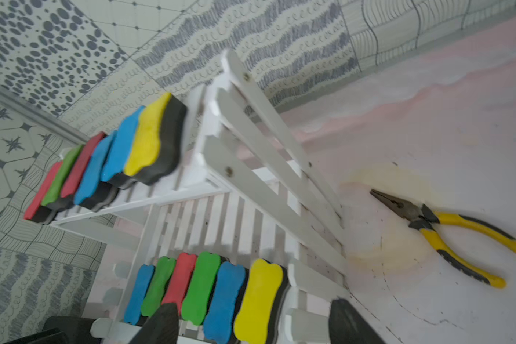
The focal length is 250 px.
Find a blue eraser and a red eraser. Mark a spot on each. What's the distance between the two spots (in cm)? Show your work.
Blue eraser: at (231, 277), depth ≈ 26.6 cm
Red eraser: at (72, 181), depth ≈ 24.4 cm
Offset in the image plane ≈ 18.3 cm
Depth offset = 26.6 - 24.4 = 2.2 cm
Straight-line distance = √(offset in the image plane² + depth offset²) = √(18.3² + 2.2²) = 18.4 cm
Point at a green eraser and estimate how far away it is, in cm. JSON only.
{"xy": [165, 264], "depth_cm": 33.6}
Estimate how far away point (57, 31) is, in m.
0.504
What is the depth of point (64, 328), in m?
0.567
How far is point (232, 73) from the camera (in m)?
0.183
